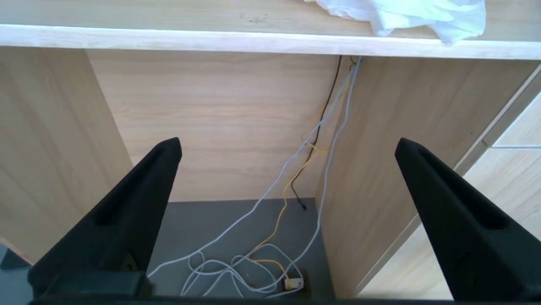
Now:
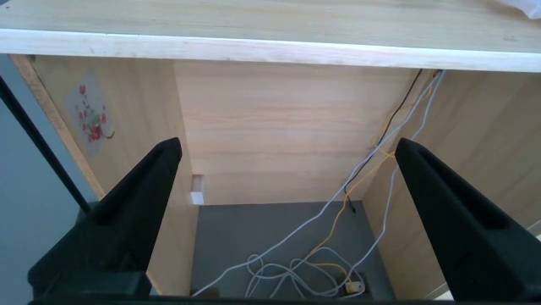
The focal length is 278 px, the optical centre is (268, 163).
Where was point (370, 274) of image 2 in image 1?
[311, 270]
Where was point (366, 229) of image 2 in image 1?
[314, 226]
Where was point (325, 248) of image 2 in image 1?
[270, 245]
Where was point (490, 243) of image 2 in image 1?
on the gripper
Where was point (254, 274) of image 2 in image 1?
[193, 270]
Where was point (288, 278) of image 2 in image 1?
[227, 274]
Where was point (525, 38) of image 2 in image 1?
[276, 19]
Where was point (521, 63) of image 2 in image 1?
[264, 43]
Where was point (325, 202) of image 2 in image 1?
[275, 200]
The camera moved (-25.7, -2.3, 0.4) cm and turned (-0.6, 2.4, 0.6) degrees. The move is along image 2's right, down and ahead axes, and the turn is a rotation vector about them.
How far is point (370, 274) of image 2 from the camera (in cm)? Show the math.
Match in image 1: (311, 270)
Lens distortion: small
With the camera's turn undone = (311, 270) rotated by (0.6, -2.4, -0.6) degrees = (300, 266)
Disparity in x = 300 − 370 = -70 px
Pixels from centre = 300 − 268 = 32 px
Depth = (focal length × move right − pixels from centre × move ahead) ÷ disparity = (278 × (-25.7) − 32 × 0.4) ÷ (-70) = (-7144.6 − 12.8) ÷ (-70) = -7157.4 ÷ (-70) = 102.2 cm
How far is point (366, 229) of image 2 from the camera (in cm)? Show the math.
Match in image 1: (314, 226)
Lens distortion: small
With the camera's turn undone = (314, 226) rotated by (0.6, -2.4, -0.6) degrees = (303, 222)
Disparity in x = 303 − 366 = -63 px
Pixels from centre = 303 − 268 = 35 px
Depth = (focal length × move right − pixels from centre × move ahead) ÷ disparity = (278 × (-25.7) − 35 × 0.4) ÷ (-63) = (-7144.6 − 14) ÷ (-63) = -7158.6 ÷ (-63) = 113.6 cm
